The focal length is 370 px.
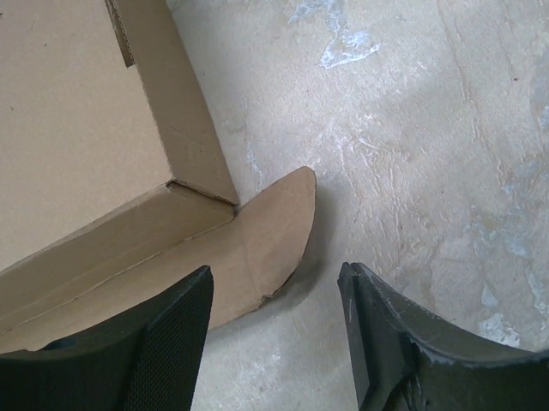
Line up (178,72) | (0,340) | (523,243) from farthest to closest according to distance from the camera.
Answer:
1. (0,340)
2. (178,72)
3. (523,243)

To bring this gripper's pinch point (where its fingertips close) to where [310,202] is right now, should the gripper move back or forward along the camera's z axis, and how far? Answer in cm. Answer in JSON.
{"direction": "forward", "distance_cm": 2.5}

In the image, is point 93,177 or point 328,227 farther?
point 328,227

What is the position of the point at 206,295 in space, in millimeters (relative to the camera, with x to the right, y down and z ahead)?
(-24, 32, 134)

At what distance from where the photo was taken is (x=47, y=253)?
16.8 cm

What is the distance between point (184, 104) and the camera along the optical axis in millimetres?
196

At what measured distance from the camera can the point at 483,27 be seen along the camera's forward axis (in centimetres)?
17.9

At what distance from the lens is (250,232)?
19.3 centimetres

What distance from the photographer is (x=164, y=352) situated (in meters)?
0.09

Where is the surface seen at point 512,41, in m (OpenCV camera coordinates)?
(0.118, -0.081, 0.172)

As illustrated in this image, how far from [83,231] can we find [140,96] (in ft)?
0.21

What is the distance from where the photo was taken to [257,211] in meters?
0.19

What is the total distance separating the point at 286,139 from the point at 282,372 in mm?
122

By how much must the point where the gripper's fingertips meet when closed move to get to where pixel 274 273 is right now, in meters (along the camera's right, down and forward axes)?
(-0.003, 0.007, 0.029)

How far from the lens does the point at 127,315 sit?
9.6cm

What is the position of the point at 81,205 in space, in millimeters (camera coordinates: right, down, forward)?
(-82, 0, 163)

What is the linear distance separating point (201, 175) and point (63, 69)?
0.08 metres

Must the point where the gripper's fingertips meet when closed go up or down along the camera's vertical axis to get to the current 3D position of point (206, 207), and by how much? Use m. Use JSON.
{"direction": "up", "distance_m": 0.025}

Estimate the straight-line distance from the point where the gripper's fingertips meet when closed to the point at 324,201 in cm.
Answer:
5.6

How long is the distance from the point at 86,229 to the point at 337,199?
116mm

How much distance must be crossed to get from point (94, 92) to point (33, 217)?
6.2cm

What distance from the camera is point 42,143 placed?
17.8 centimetres

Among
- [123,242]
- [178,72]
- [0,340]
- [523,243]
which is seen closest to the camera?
[523,243]

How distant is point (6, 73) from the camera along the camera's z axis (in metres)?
0.20

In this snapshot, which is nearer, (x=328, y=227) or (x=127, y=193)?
(x=127, y=193)

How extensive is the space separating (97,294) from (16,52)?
135 mm

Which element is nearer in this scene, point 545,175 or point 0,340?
point 545,175
